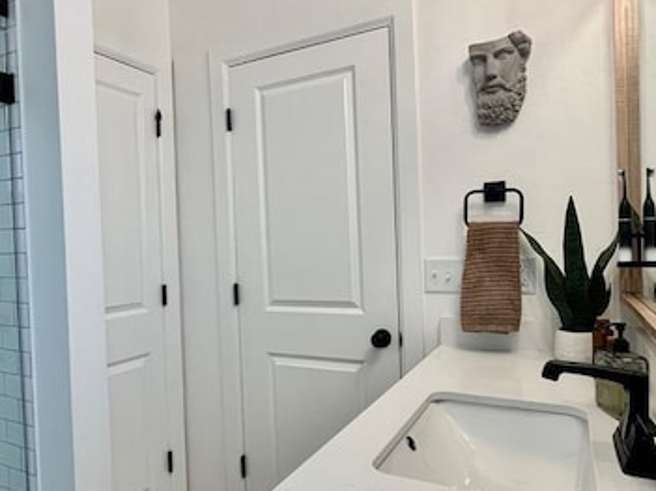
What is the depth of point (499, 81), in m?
1.56
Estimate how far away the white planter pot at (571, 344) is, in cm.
132.8
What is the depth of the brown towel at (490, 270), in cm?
155.3
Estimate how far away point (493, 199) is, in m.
1.60
